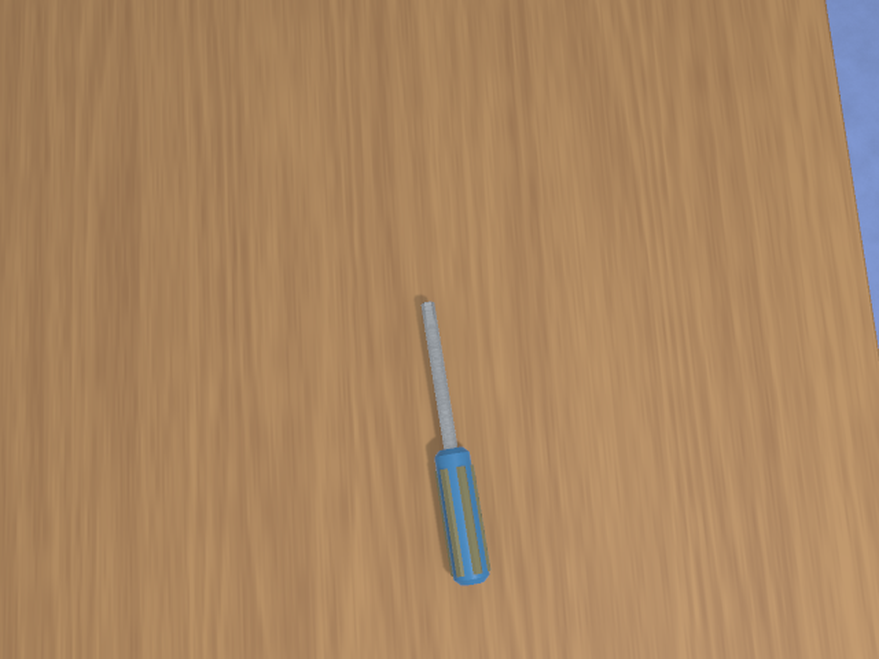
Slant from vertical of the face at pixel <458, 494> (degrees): 83 deg
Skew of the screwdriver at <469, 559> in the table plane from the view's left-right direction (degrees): 81 deg
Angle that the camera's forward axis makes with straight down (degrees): 10 deg
